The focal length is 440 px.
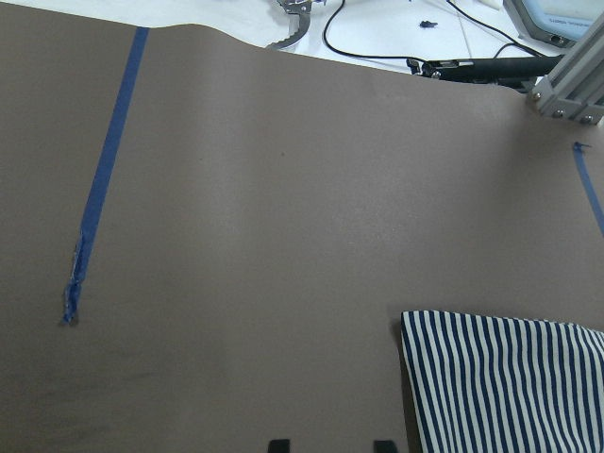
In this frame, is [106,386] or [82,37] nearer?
[106,386]

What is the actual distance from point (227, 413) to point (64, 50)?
0.30m

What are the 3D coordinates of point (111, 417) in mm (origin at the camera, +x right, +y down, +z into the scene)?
(-98, 97, 226)

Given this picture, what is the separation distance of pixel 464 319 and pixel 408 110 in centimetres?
19.2

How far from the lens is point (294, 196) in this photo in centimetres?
31.9

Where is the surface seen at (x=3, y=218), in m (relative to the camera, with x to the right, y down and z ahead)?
(-0.181, -0.006, 0.264)

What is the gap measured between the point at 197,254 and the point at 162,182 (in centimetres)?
5.9

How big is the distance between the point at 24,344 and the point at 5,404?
0.099ft

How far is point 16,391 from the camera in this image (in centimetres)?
22.2

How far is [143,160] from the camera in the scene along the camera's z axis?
305 millimetres

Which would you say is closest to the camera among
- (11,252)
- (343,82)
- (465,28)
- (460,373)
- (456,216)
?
(11,252)

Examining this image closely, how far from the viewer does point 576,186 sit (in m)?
0.39

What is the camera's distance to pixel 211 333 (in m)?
0.26

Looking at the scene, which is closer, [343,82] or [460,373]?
[460,373]

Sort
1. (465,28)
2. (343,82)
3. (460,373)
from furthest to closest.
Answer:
(465,28) > (343,82) > (460,373)

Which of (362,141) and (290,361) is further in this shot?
(362,141)

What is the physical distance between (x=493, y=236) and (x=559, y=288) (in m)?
0.06

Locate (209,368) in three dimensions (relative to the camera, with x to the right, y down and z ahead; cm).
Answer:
(-5.2, 7.9, 24.8)

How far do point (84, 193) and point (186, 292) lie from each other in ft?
0.31

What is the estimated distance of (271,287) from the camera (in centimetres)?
28.1

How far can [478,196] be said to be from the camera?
0.36m

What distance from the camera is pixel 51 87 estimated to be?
12.56 inches

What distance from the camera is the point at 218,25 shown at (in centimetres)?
54.6
